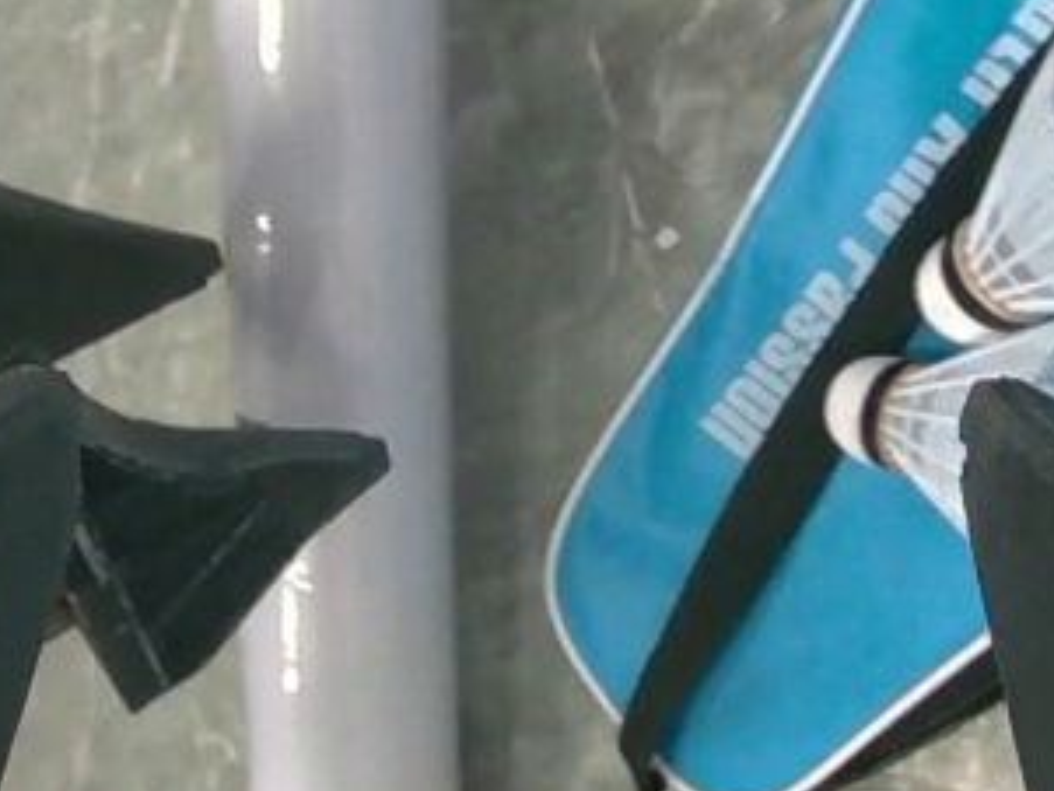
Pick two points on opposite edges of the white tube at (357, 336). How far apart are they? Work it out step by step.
Real span ≈ 5.7 cm
Edges: (235, 342), (445, 332)
Apparent span = √((445 − 235)² + (342 − 332)²) = 210 px
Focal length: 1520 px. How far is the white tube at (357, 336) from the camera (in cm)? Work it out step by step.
Depth = focal length × real span ÷ apparent span = 1520 × 5.7 ÷ 210 = 41.3 cm
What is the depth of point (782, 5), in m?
0.398
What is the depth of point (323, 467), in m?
0.366
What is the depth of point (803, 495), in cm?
38.6
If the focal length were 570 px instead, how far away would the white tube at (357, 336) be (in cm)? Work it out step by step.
Depth = focal length × real span ÷ apparent span = 570 × 5.7 ÷ 210 = 15.5 cm
